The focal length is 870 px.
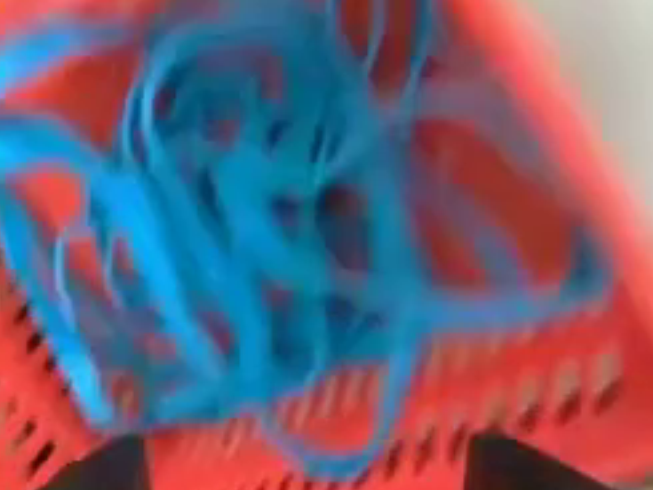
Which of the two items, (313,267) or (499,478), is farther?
(313,267)

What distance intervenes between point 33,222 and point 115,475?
0.111m

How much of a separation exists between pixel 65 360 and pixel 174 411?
0.091ft

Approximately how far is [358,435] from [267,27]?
0.253 ft

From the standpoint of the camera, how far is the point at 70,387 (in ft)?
0.662

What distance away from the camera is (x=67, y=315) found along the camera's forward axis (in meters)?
0.189

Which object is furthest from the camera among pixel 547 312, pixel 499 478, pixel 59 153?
pixel 59 153

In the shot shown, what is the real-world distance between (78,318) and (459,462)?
0.089 m

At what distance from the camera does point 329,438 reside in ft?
0.562

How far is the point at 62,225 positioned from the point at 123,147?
32mm

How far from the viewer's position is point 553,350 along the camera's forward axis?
0.153m

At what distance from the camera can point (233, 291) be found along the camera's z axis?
0.553 ft

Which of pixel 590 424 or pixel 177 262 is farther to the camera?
pixel 177 262

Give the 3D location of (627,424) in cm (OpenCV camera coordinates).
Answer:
(4.5, 2.7, 13.5)

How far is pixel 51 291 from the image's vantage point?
188mm

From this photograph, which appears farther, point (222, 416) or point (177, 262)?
point (222, 416)

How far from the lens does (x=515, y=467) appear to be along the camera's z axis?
0.323 ft

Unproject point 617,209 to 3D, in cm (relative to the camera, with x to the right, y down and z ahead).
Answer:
(3.6, -0.4, 11.3)

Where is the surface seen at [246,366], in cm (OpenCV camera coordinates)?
(-1.6, 2.5, 17.5)

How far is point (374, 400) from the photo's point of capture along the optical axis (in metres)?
0.166

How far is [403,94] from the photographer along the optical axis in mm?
153

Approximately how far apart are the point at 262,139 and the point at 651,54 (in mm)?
67

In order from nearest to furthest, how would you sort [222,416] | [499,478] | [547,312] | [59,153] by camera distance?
[499,478] < [547,312] < [59,153] < [222,416]
